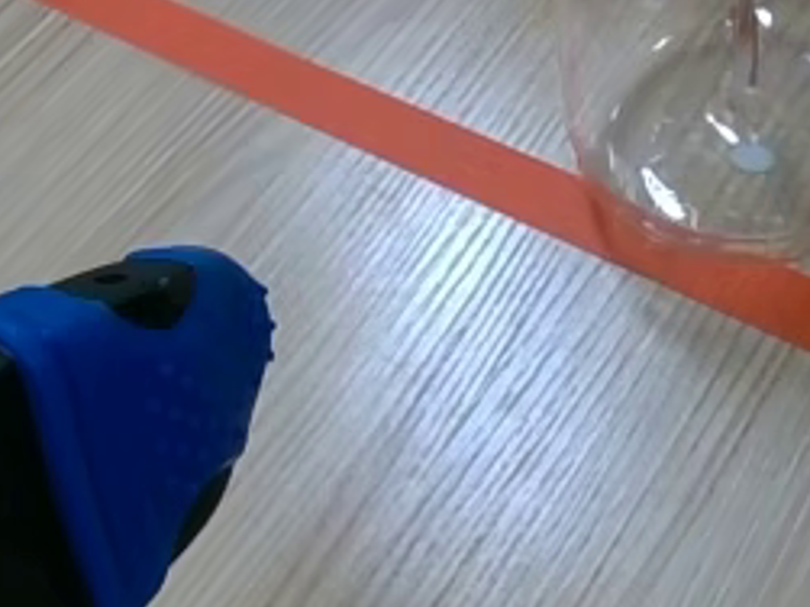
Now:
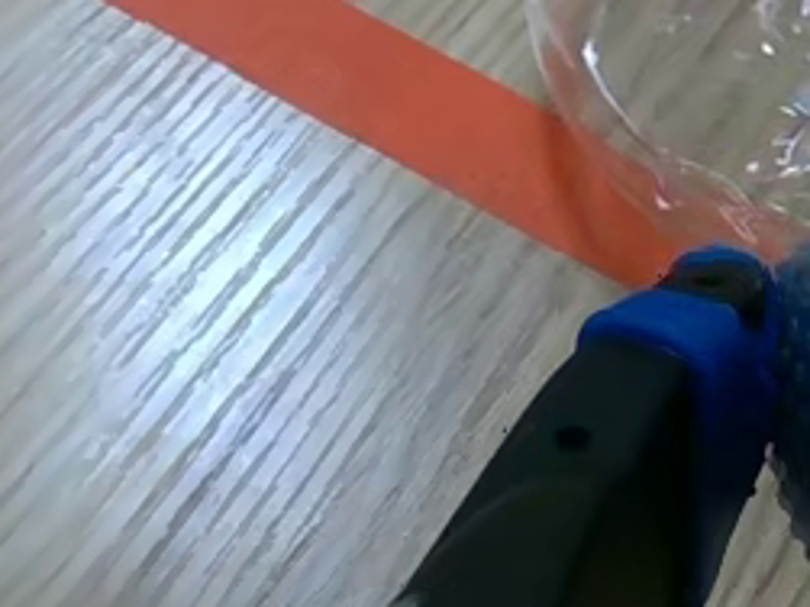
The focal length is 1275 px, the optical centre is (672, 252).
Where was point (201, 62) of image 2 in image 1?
[413, 179]
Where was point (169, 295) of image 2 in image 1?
[406, 296]
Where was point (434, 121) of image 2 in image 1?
[531, 194]
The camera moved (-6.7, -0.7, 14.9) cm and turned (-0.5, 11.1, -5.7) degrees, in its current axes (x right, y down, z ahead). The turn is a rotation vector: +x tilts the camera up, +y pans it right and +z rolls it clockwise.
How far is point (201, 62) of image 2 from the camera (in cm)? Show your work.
In image 1: (413, 179)
Lens distortion: small
With the camera's turn undone = (413, 179) rotated by (0.5, -11.1, 5.7) degrees = (152, 123)
Shift in y = 123 − 62 = 61 px
Pixels from centre = 123 − 252 = -129 px
Depth = (focal length × move down − pixels from centre × move ahead) ÷ shift = (1275 × (-0.7) − (-129) × 14.9) ÷ 61 = (-892.5 − (-1922.1)) ÷ 61 = 1029.6 ÷ 61 = 16.9 cm
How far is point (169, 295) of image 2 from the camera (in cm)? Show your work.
In image 1: (406, 296)
Lens distortion: small
With the camera's turn undone = (406, 296) rotated by (0.5, -11.1, 5.7) degrees = (132, 246)
Shift in y = 246 − 295 = -49 px
Pixels from centre = 246 − 252 = -6 px
Depth = (focal length × move down − pixels from centre × move ahead) ÷ shift = (1275 × (-0.7) − (-6) × 14.9) ÷ (-49) = (-892.5 − (-89.4)) ÷ (-49) = -803.1 ÷ (-49) = 16.4 cm
